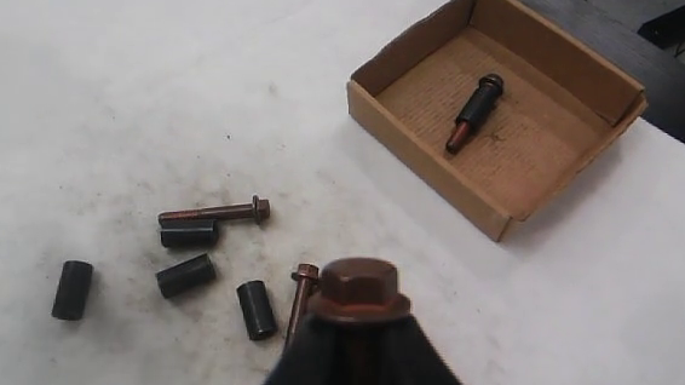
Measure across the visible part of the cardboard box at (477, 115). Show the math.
Real size ~ 16.0 cm
Edge pixels: (422, 180), (556, 26)
Apparent size = sqrt((556 - 422)**2 + (180 - 26)**2) = 204 px
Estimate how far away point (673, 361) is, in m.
0.377
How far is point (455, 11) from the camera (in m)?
0.481
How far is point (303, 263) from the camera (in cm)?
39.9
